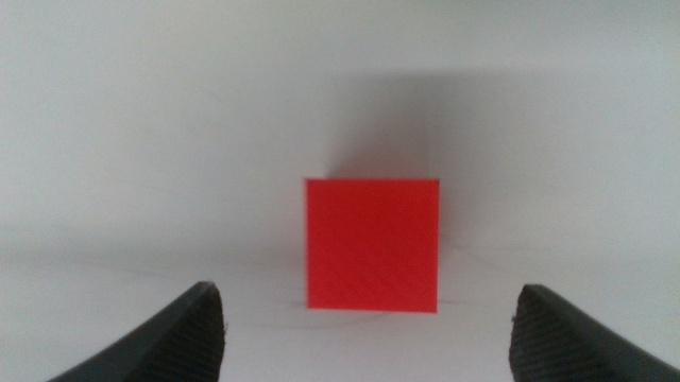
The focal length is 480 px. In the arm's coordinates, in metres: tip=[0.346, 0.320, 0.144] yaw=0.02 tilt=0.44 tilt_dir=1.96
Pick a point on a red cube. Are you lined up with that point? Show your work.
Red cube: pixel (372, 215)
Going straight down, the gripper lands at: (384, 285)
Gap right in the image ≈ -0.004 m
Gap up in the image ≈ 0.025 m
Image right, in the arm's axes = (cos(yaw), sin(yaw)) = (cos(0.02), sin(0.02)) = (1.000, 0.020)
Image up, in the arm's axes = (-sin(yaw), cos(yaw)) = (-0.020, 1.000)
Move = gap right × image right + gap up × image up = -0.004 × (1.000, 0.020) + 0.025 × (-0.020, 1.000) = (-0.005, 0.025) m
New position = tip + move = (0.346, 0.320) + (-0.005, 0.025) = (0.341, 0.345) m
Distance to move = √((-0.005)² + 0.025²) = 0.025 m
Lined up (within 0.02 m)? 0.025 ≥ 0.02, so no
